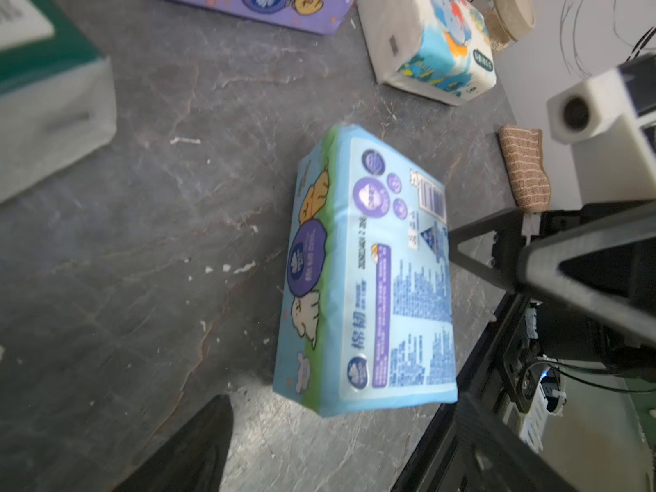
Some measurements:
the purple pack near (317, 16) L/R of the gripper: left
the purple pack near (317, 16) forward distance from tips along the gripper's axis: 197 mm
the blue pack near (366, 347) sideways distance from gripper: 9 mm to the right
fingertip approach offset of the blue pack near (366, 347): 32 mm
